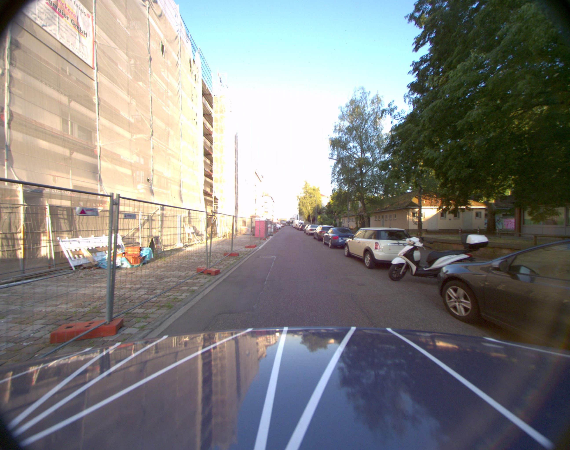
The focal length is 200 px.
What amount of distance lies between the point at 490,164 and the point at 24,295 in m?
13.0

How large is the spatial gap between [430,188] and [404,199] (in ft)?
39.0

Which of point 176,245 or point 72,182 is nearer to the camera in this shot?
point 72,182

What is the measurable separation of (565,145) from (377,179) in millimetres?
12656

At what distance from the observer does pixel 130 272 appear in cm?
677

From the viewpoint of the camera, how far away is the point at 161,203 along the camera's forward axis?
13.9 meters

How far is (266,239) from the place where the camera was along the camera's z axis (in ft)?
71.0

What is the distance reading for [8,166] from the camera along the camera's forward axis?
6319 mm

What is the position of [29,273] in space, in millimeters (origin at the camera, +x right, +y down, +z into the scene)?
(-7261, 1297, 5657)

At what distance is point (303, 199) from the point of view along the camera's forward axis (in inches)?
2751

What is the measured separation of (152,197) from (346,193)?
20146mm

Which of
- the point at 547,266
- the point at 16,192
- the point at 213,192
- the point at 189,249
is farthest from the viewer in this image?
the point at 213,192

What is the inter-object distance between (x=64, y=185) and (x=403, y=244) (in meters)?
12.4

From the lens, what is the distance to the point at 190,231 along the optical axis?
1340 centimetres

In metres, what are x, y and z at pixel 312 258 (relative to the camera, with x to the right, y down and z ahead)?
(1.21, 1.47, 9.29)

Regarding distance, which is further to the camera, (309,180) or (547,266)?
(309,180)

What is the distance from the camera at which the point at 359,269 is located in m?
7.13

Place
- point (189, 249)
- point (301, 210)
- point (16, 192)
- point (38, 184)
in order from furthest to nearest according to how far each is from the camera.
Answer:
point (301, 210)
point (189, 249)
point (38, 184)
point (16, 192)

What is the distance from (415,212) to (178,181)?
25780 mm

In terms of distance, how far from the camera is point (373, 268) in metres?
6.54

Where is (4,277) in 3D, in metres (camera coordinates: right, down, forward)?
(-7.16, 1.27, 5.09)

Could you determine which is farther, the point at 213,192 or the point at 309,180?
the point at 309,180

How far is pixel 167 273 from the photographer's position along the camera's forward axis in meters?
6.74
